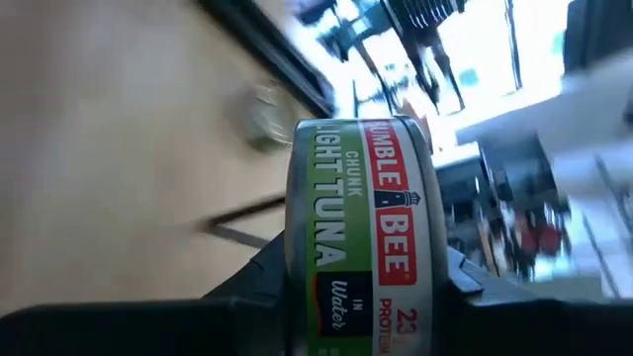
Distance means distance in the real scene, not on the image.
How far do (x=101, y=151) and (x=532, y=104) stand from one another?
4.357 m

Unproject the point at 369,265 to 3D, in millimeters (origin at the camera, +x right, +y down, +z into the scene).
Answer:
(9, 17, 64)

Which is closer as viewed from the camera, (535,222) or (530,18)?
(530,18)

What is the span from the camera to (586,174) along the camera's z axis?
346.6cm

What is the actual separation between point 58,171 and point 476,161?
155.62 inches

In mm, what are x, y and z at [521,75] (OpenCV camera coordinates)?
(2225, -1146, 3566)

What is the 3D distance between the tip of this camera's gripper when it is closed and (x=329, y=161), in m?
0.042

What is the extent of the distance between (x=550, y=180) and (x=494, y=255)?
47.63 inches

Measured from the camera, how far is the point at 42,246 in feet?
0.598

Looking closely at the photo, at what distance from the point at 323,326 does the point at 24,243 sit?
201 mm

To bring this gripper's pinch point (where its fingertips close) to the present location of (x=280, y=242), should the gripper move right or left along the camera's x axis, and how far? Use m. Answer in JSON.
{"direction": "left", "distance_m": 0.022}

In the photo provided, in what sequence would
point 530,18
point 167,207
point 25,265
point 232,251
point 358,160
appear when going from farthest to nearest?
1. point 530,18
2. point 232,251
3. point 167,207
4. point 25,265
5. point 358,160

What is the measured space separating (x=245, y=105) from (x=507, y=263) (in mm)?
3730

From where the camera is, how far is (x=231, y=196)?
0.322m

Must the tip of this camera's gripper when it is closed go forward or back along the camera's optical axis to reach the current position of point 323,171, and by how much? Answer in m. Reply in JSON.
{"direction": "back", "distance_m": 0.036}

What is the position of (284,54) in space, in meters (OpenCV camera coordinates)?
(-0.057, -0.178, 0.464)

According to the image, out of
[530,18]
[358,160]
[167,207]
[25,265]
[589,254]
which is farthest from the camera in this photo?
[589,254]

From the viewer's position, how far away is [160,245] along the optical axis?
244mm

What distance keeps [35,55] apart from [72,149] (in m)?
0.065

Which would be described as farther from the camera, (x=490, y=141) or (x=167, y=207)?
(x=490, y=141)

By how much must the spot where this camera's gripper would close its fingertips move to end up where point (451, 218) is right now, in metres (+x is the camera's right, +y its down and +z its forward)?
(1.333, 0.404, 3.245)

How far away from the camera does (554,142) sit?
11.719 ft

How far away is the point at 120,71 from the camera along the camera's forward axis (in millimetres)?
254

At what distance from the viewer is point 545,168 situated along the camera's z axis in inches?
139.78

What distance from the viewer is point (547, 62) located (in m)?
3.453

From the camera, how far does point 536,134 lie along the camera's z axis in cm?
362.2

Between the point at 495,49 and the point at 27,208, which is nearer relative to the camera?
the point at 27,208
